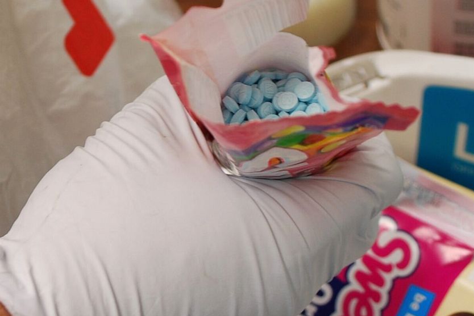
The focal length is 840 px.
Operator: How long is the pile of blue pill in reality?
Robot: Approximately 36 mm
